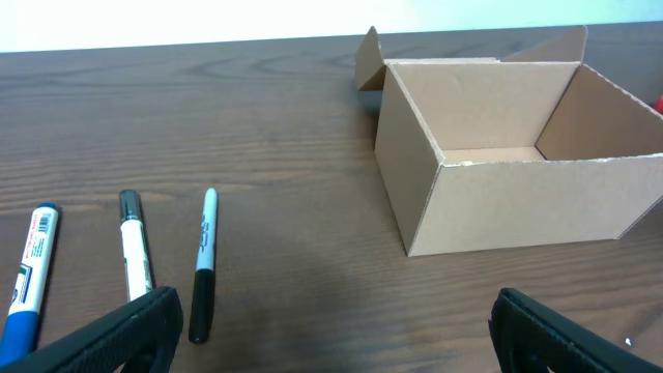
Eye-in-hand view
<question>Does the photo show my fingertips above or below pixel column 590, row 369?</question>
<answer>Above.</answer>
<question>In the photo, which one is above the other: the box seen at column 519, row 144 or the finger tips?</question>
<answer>The box seen at column 519, row 144.</answer>
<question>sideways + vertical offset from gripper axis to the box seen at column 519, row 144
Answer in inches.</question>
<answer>8 inches to the right; 2 inches down.</answer>
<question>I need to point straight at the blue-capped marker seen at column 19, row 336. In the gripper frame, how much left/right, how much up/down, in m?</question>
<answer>0.19 meters to the left; 0.10 meters down.</answer>
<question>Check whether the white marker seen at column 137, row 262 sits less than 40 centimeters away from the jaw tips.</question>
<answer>Yes.</answer>
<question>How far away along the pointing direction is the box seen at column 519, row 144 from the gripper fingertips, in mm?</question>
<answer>296 millimeters.</answer>
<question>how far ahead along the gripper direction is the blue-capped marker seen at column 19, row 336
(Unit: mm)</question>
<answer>70 millimeters.</answer>
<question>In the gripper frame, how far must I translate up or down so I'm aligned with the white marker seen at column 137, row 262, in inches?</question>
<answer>3 inches down.</answer>
